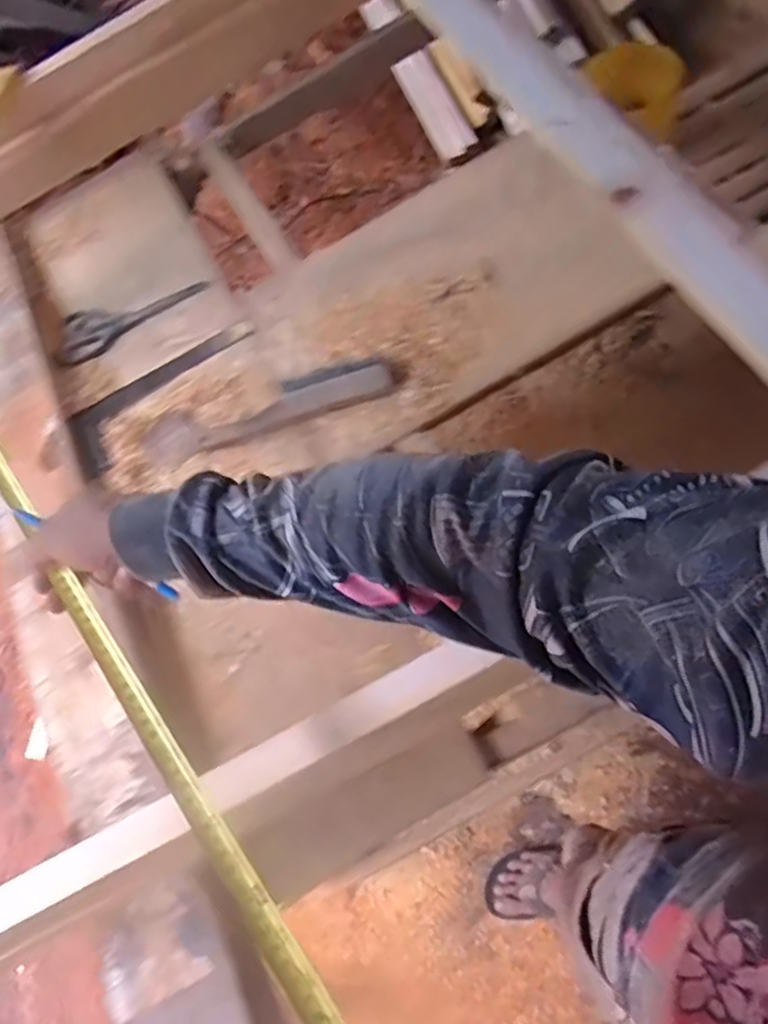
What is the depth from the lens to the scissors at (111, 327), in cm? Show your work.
Opposite edges: (60, 347), (209, 283)
Physical size across the line of sight: about 21.0 cm
Size in pixels = sqrt((209 - 60)^2 + (347 - 283)^2) = 162 px
Focal length: about 690 px
Depth = focal length * physical size / size in pixels = 690 * 21.0 / 162 = 89.4 cm
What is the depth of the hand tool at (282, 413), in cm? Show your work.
Opposite edges: (145, 450), (394, 366)
Physical size across the line of sight: about 29.6 cm
Size in pixels = sqrt((394 - 145)^2 + (450 - 366)^2) = 263 px
Depth = focal length * physical size / size in pixels = 690 * 29.6 / 263 = 77.7 cm
